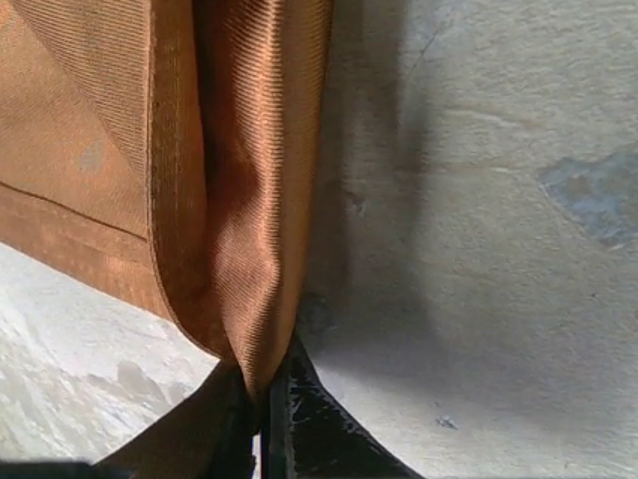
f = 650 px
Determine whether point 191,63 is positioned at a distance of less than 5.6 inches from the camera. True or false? True.
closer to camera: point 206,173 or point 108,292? Point 206,173.
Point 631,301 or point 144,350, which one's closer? Point 631,301.
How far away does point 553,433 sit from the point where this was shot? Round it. 5 inches.
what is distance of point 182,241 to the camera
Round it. 5 inches.
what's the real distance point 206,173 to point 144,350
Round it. 3 inches.
